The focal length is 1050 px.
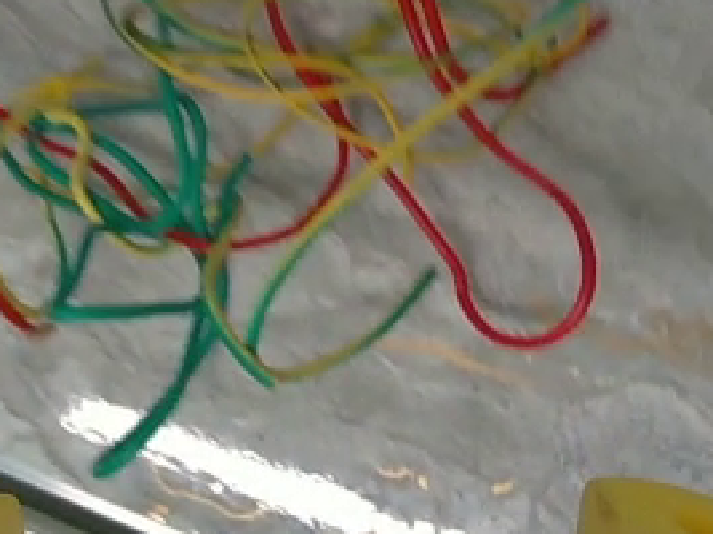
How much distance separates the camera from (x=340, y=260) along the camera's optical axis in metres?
0.265

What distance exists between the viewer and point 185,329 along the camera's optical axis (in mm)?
277

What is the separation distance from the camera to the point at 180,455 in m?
0.279

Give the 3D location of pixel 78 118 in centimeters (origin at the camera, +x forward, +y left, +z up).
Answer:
(28.0, 7.6, 4.1)

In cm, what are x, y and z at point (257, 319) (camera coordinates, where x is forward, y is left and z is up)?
(27.0, 2.6, -1.3)

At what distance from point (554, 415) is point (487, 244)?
0.042 meters

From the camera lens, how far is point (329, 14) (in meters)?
0.264

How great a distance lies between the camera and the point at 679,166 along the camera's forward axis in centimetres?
24.1

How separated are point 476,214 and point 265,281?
57mm

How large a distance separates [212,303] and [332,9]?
8.2cm

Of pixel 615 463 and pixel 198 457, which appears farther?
pixel 198 457

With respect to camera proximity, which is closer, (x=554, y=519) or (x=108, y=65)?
(x=554, y=519)

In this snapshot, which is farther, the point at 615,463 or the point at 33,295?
the point at 33,295

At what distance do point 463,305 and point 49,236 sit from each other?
118 millimetres

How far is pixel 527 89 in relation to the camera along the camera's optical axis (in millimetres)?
250

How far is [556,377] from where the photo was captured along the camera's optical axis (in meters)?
0.251

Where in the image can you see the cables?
[260,89]

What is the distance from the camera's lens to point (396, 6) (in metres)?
0.259
